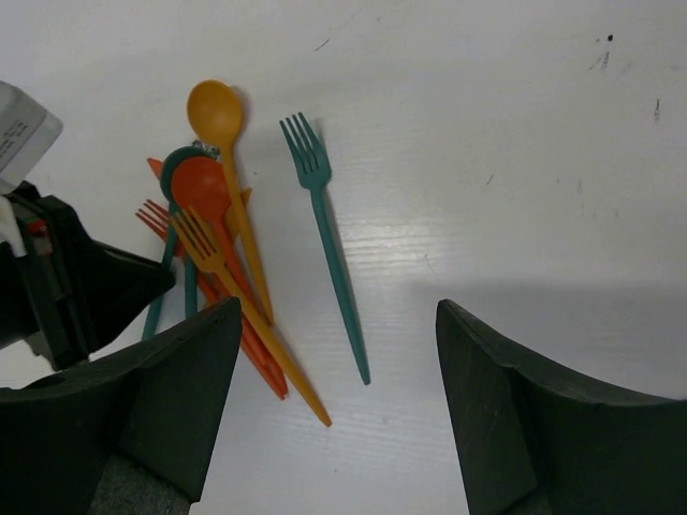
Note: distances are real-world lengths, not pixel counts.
The distance from the point at column 517, row 428 to the point at column 511, row 491 is 0.014 m.
The distance from the point at column 584, row 115 to the point at column 508, row 497 is 0.210 m.
The distance from the point at column 651, row 231 to the point at column 396, row 62 is 0.171 m.
